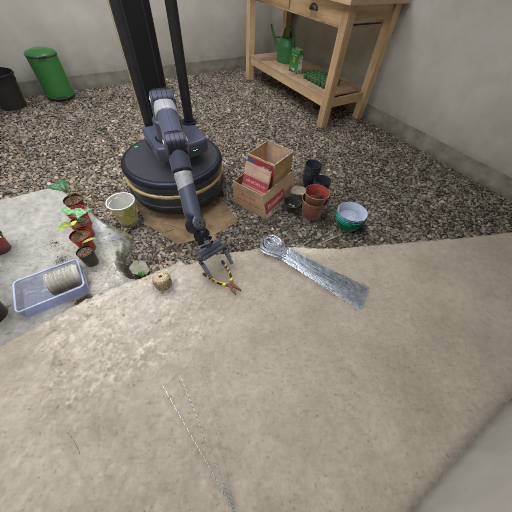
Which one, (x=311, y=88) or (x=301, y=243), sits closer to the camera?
(x=301, y=243)

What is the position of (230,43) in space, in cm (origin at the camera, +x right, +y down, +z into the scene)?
(-31.2, -259.8, 310.9)

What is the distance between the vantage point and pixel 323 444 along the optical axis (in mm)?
812

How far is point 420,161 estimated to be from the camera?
2.108 metres

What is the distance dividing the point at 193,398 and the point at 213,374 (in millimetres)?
98

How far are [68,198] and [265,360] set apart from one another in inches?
52.44

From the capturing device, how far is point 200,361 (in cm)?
95.1

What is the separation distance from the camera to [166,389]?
88.8cm

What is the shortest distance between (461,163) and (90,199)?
8.952ft

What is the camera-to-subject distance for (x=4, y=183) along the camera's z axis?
5.509ft

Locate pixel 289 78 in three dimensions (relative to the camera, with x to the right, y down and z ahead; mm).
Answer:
(330, -1746, 2502)

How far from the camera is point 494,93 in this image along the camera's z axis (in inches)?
67.15

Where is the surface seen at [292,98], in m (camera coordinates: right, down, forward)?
(0.402, -1.734, 2.800)

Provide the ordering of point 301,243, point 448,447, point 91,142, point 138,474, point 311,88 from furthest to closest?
point 311,88
point 91,142
point 301,243
point 448,447
point 138,474

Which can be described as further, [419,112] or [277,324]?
[419,112]

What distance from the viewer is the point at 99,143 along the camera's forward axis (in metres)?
2.042

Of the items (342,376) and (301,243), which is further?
(301,243)

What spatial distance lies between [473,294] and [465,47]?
1.749 metres

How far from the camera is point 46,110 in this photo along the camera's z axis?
2.339 metres

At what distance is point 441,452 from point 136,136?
8.648 ft

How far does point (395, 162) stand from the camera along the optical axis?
2091mm

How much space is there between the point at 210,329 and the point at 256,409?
1.099 feet

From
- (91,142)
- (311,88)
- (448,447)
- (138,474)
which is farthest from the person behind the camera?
(311,88)
